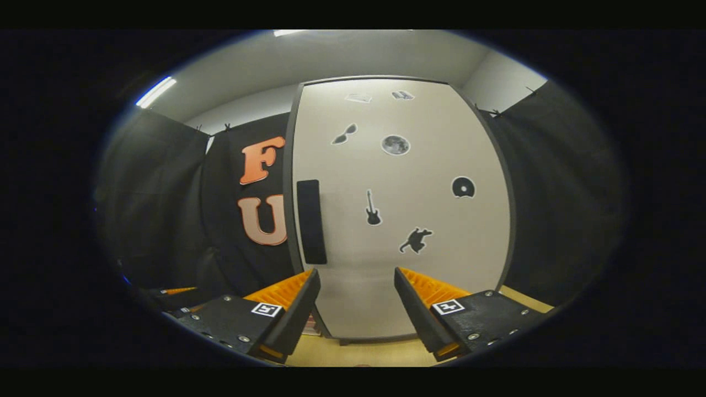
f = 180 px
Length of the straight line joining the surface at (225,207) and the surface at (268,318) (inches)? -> 27.3
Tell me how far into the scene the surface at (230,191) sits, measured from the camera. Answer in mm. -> 588
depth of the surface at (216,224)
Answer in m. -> 0.537
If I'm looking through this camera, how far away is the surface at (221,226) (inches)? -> 21.5
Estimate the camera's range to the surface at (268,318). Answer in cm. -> 6.1
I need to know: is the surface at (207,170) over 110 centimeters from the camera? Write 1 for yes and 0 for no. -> 0
